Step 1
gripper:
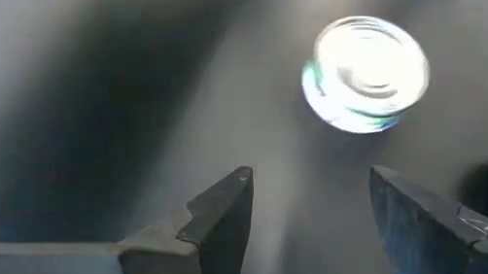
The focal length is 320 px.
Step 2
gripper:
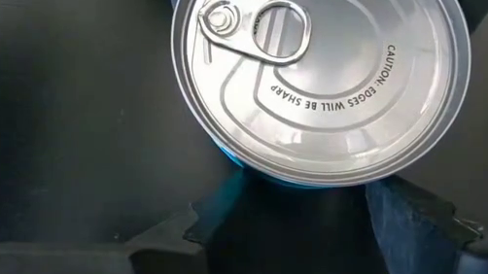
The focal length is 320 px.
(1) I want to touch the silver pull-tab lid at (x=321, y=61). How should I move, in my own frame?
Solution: right by 0.0 centimetres, up by 4.2 centimetres and back by 1.1 centimetres
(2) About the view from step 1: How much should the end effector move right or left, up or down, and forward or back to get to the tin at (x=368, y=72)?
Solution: right by 4.5 centimetres, up by 1.6 centimetres and forward by 11.1 centimetres
